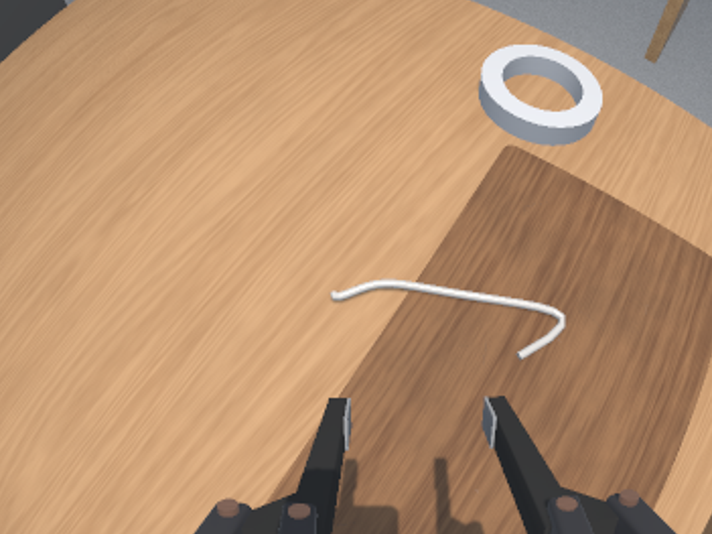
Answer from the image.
- approach-axis distance from the jaw tips to the roll of tape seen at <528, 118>: 25.7 centimetres
- approach-axis distance from the jaw tips to point <510, 120>: 26.8 centimetres
- approach-axis distance from the jaw tips to point <337, 159>: 26.7 centimetres
- left/right shift for the roll of tape: 10.9 centimetres to the right
